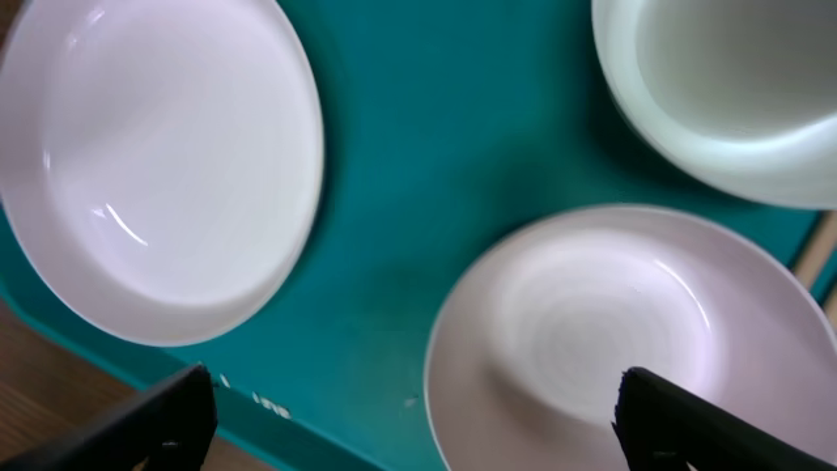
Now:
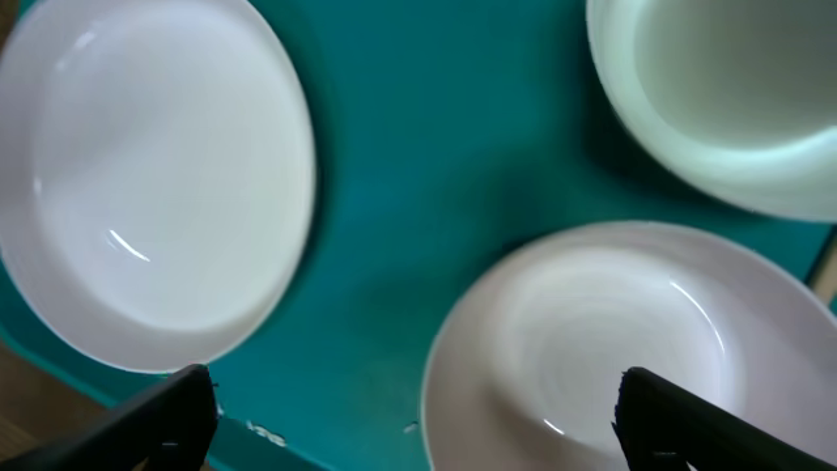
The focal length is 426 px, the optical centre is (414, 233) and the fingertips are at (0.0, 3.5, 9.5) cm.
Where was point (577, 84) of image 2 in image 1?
[583, 77]
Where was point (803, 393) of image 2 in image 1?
[785, 377]
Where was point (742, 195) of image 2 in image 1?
[734, 183]
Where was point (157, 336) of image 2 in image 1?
[162, 309]
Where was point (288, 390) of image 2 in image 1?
[293, 365]
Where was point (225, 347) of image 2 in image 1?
[230, 322]
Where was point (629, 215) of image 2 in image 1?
[626, 199]
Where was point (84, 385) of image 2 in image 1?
[93, 355]
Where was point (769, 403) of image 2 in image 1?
[751, 384]
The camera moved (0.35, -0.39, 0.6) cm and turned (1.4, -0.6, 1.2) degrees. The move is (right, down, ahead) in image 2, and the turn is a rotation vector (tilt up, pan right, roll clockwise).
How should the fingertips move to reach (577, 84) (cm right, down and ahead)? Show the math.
Match in image 1: (583, 77)
Lens distortion: small
Corrected for the turn = (583, 77) rotated by (-1.4, 0.6, -1.2) degrees = (583, 85)
Disparity in x = 583 − 577 = 6 px, too small to triangulate
Estimated depth ≈ 16.3 cm
Right of the camera = (x − centre x) × depth ÷ focal length = (577 − 414) × 16.3 ÷ 426 = 6.2 cm
Down from the camera = (y − centre y) × depth ÷ focal length = (84 − 233) × 16.3 ÷ 426 = -5.7 cm
Offset = (right, down, depth) − fingertips = (6.2, -5.7, 16.3) − (0.0, 3.5, 9.5) = (6.2, -9.2, 6.8) cm
Would the fingertips close on that exact spot? no
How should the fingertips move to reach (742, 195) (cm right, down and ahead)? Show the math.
Match in image 1: (734, 183)
Lens distortion: small
Corrected for the turn = (734, 183) rotated by (-1.4, 0.6, -1.2) degrees = (739, 186)
Disparity in y = 186 − 195 = -9 px, too small to triangulate
Estimated depth ≈ 14.5 cm
Right of the camera = (x − centre x) × depth ÷ focal length = (742 − 414) × 14.5 ÷ 426 = 11.2 cm
Down from the camera = (y − centre y) × depth ÷ focal length = (195 − 233) × 14.5 ÷ 426 = -1.3 cm
Offset = (right, down, depth) − fingertips = (11.2, -1.3, 14.5) − (0.0, 3.5, 9.5) = (11.2, -4.8, 5.0) cm
Would the fingertips close on that exact spot? no
